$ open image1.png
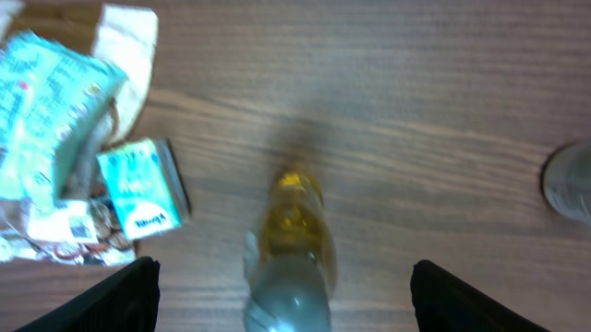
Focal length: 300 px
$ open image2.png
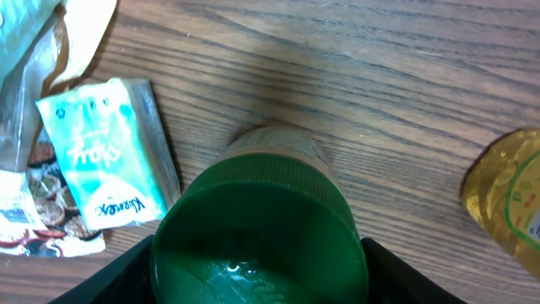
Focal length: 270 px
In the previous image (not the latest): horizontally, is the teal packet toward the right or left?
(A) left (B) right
(A)
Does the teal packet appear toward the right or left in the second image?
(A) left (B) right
(A)
